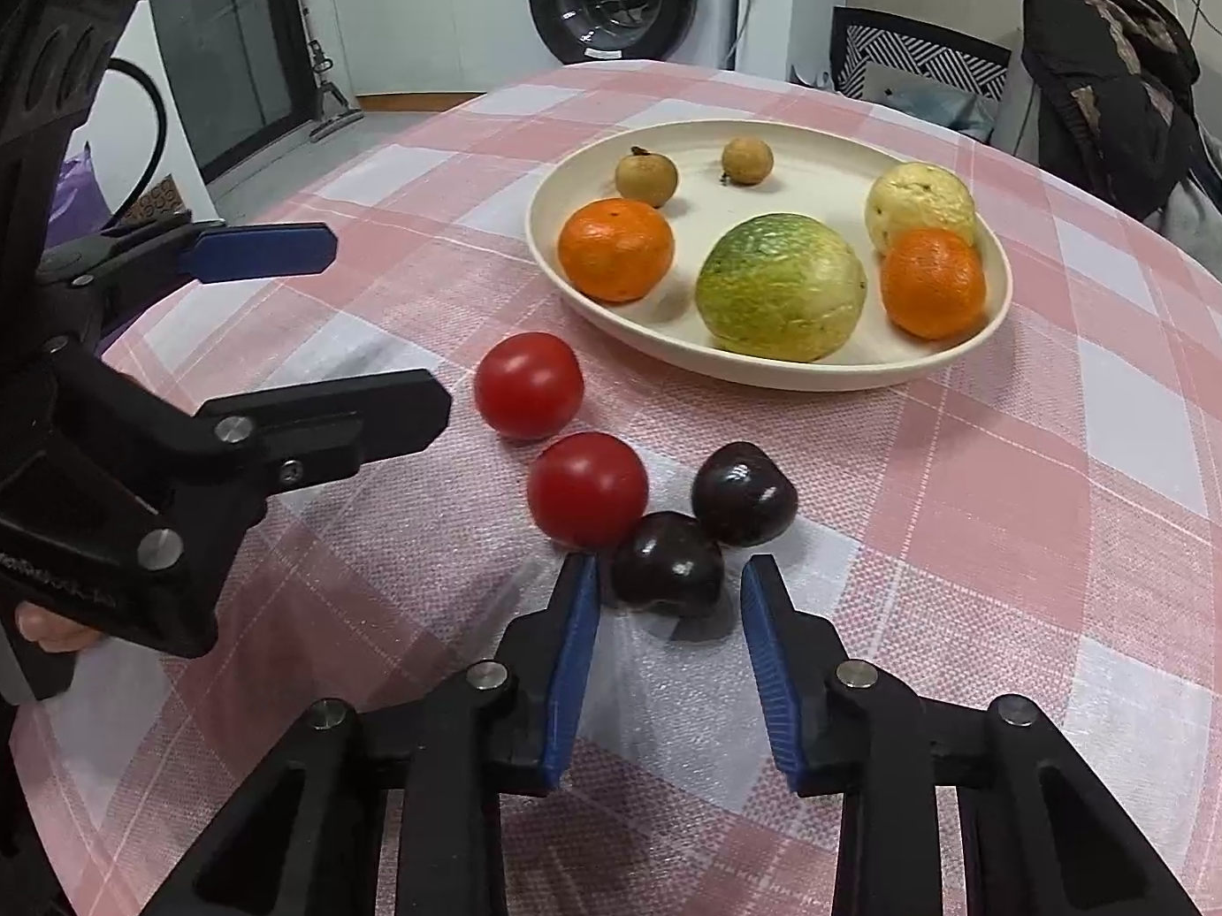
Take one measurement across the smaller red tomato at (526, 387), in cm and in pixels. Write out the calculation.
Physical size ≈ 3.1 cm
Edge pixels: (475, 400), (581, 374)
Size in pixels = √((581 - 475)² + (400 - 374)²) = 109 px
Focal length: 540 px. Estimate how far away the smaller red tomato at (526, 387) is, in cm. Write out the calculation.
Distance from the camera = focal length · physical size / size in pixels = 540 · 3.1 / 109 = 15.4 cm
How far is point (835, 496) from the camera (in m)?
0.15
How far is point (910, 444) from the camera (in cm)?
15.8
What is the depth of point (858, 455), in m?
0.16
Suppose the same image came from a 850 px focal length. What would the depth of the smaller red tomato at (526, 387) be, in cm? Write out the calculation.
Distance from the camera = focal length · physical size / size in pixels = 850 · 3.1 / 109 = 24.2 cm
